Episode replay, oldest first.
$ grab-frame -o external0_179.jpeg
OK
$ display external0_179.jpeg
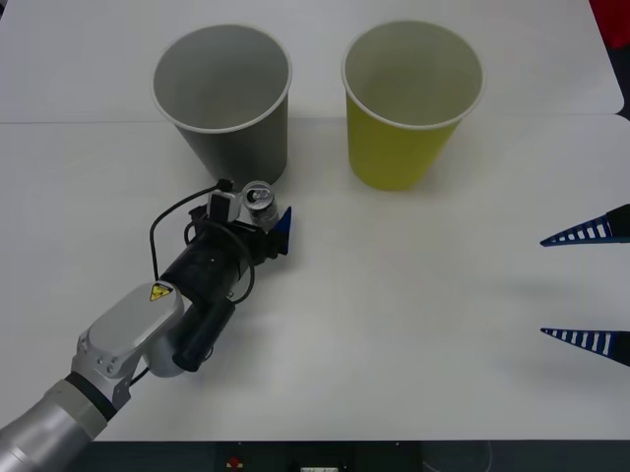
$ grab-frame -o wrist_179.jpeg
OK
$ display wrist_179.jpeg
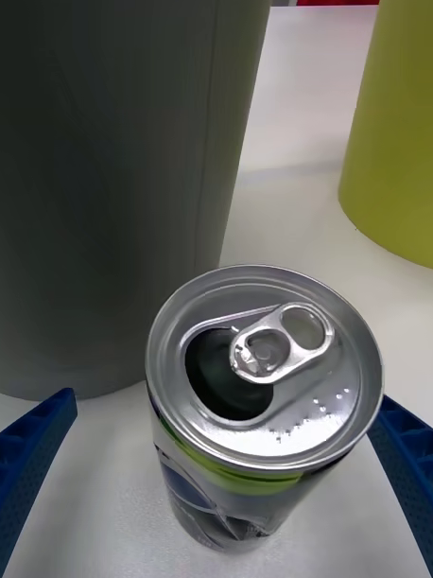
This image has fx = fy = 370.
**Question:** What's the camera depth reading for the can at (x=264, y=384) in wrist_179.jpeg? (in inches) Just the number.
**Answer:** 3.1

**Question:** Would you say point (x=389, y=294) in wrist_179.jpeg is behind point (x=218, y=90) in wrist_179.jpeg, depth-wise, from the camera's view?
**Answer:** yes

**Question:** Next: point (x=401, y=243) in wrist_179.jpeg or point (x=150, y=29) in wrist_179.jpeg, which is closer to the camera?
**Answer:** point (x=150, y=29) in wrist_179.jpeg

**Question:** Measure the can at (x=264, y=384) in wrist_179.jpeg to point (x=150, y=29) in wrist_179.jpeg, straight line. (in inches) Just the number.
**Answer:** 3.1

